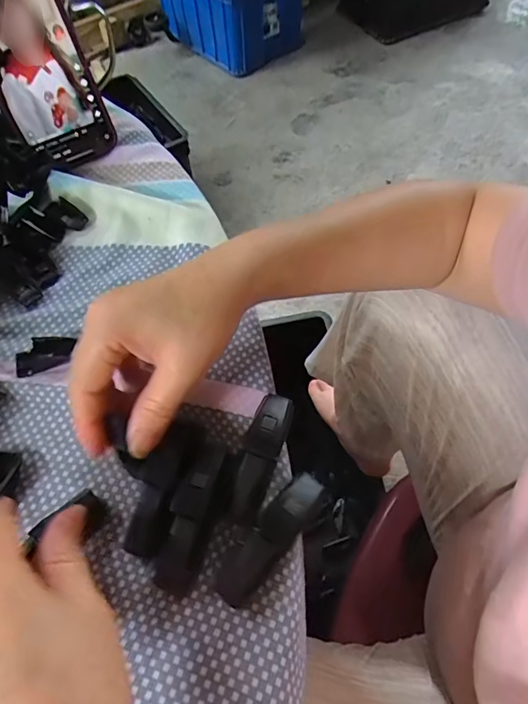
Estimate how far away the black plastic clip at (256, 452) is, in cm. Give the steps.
Edge pixels: (279, 395), (233, 522)
True span ~ 7.6 cm
Span in the image = sqrt((279 - 233)**2 + (522 - 395)**2) = 135 px
Focal length ~ 440 px
Distance = focal length * true span / span in the image = 440 * 7.6 / 135 = 24.8 cm
